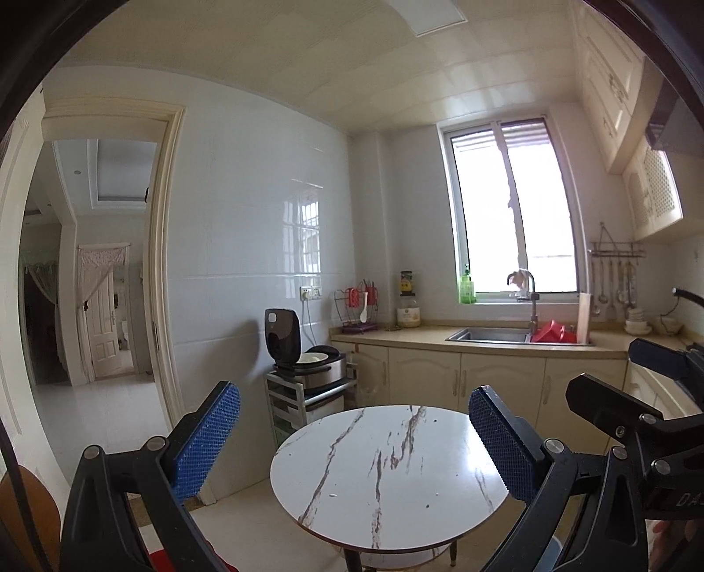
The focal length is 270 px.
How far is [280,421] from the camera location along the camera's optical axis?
4.756 feet

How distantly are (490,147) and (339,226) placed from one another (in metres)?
1.346

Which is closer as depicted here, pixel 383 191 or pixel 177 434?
pixel 177 434

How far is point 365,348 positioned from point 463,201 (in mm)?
1306

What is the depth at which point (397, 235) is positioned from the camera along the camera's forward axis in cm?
210.4

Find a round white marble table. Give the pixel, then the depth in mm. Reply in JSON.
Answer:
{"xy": [387, 475], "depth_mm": 478}

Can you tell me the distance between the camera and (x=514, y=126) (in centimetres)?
153.8

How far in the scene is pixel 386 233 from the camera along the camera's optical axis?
6.599ft

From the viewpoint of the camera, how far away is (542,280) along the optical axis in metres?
1.570

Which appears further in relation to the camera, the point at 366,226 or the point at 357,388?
the point at 366,226

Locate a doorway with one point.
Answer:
[101, 286]

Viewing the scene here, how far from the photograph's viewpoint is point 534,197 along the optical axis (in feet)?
5.071

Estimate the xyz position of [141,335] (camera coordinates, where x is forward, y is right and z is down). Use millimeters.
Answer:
(2778, -2612, 330)

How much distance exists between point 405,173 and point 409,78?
819mm

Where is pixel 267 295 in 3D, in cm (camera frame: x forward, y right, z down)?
(153.8, -47.7, -7.5)

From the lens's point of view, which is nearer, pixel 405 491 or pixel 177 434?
pixel 177 434

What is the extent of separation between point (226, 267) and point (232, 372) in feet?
1.798

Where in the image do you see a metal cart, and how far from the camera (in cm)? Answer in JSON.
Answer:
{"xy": [299, 402], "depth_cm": 130.0}

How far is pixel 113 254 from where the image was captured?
8.410 feet

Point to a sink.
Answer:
(493,337)

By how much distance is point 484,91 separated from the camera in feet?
4.381
